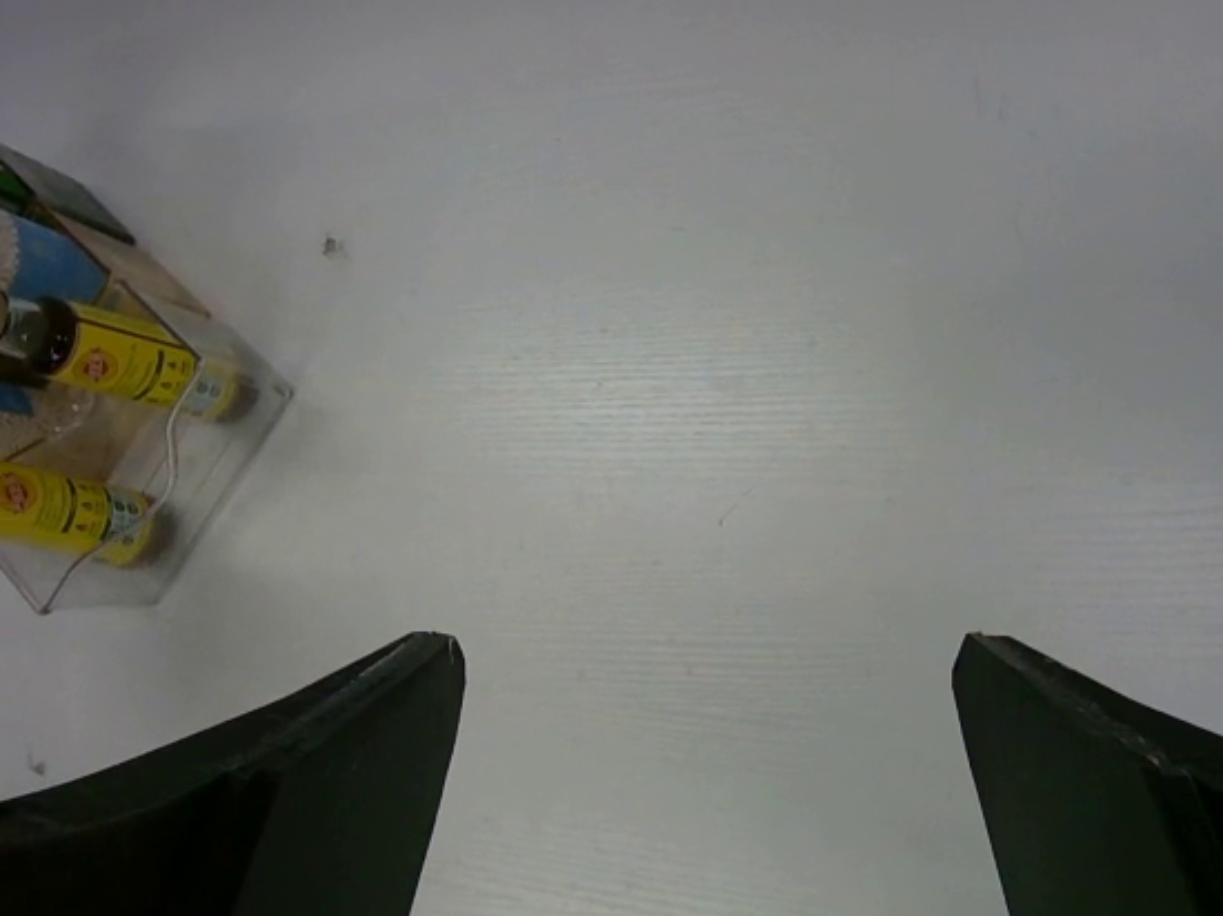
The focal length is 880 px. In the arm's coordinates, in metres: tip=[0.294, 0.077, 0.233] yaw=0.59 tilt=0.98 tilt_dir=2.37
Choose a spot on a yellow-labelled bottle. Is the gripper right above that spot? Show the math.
Yellow-labelled bottle: at (61, 512)
Spot straight below the gripper: (880, 628)
Gap right in the picture: about -0.385 m
Gap up in the picture: about 0.059 m
Picture right, in the arm's axes = (cos(yaw), sin(yaw)) = (cos(0.59), sin(0.59)) = (0.831, 0.556)
Picture up, in the arm's axes = (-sin(yaw), cos(yaw)) = (-0.556, 0.831)
Move = gap right * picture right + gap up * picture up = -0.385 * (0.831, 0.556) + 0.059 * (-0.556, 0.831) = (-0.353, -0.165) m
Target = tip + move = (0.294, 0.077) + (-0.353, -0.165) = (-0.059, -0.088) m
Distance to move = sqrt((-0.353)^2 + (-0.165)^2) = 0.390 m
Lined up (within 0.02 m)? 0.390 >= 0.02, so no
